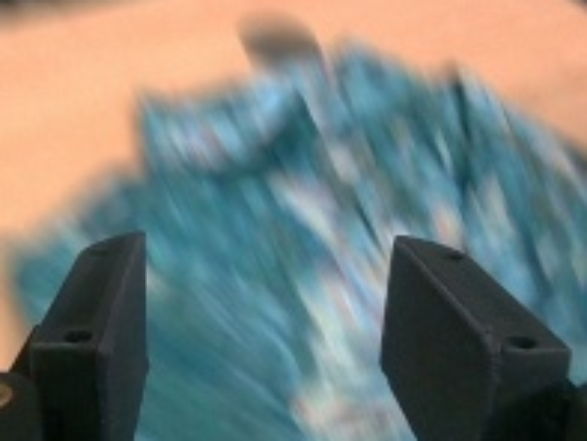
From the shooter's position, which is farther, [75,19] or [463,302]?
[75,19]

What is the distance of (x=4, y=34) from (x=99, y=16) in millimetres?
58

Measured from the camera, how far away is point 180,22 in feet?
1.272

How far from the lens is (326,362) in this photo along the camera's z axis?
258mm

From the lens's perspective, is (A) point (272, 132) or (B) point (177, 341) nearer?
(B) point (177, 341)

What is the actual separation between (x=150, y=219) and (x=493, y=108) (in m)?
0.219

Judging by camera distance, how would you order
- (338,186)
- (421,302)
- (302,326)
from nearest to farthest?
1. (421,302)
2. (302,326)
3. (338,186)

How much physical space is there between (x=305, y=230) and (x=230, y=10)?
0.182 meters

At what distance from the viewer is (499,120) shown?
384 millimetres

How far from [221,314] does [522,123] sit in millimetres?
229

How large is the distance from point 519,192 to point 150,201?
0.194 m

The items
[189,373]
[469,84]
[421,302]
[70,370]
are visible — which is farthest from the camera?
[469,84]

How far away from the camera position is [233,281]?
0.872ft

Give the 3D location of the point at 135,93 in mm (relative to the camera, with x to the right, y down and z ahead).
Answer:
(-84, -67, 336)

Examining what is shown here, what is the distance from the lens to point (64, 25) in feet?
1.182

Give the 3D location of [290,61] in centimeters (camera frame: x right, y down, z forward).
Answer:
(-0.3, -9.4, 38.5)

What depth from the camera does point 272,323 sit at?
0.854 ft

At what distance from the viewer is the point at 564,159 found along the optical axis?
38.0 centimetres

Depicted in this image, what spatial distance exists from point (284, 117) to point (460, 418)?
27.2 cm

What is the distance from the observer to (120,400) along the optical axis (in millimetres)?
73

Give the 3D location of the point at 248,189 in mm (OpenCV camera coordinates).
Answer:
(-22, -14, 299)

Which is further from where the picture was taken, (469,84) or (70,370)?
(469,84)

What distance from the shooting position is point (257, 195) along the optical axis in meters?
0.299
